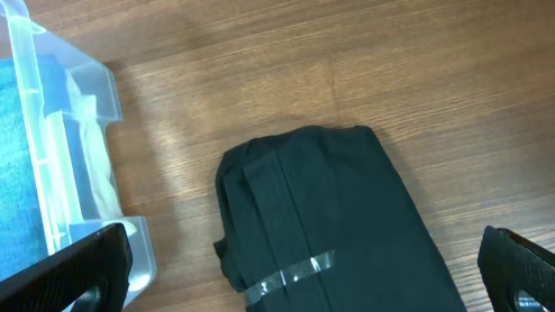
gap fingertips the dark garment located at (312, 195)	8.8 inches
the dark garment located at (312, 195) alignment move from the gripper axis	left 0.1 inches and down 5.0 inches
